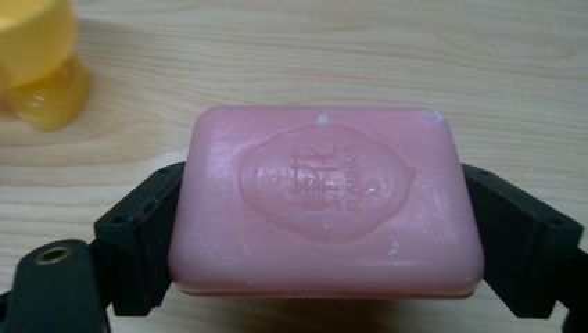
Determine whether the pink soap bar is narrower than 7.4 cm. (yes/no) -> Yes
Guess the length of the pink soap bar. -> 7.3 cm
